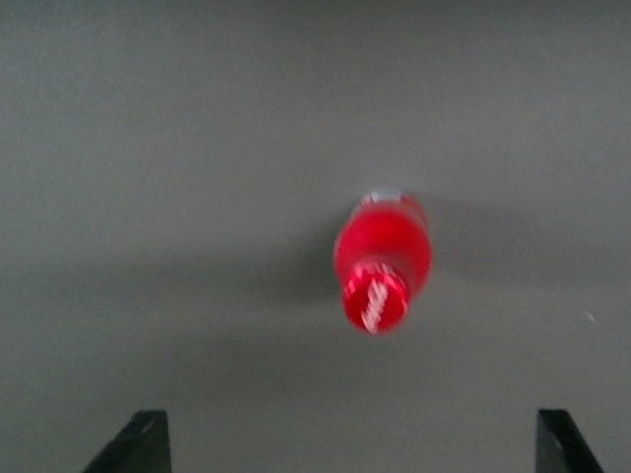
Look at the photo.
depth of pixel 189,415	47 centimeters
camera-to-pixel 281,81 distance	41 centimeters
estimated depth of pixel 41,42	43 centimeters
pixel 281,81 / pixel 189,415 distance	25 centimeters
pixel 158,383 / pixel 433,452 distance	20 centimeters
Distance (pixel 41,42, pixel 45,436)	28 centimeters
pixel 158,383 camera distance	47 centimeters
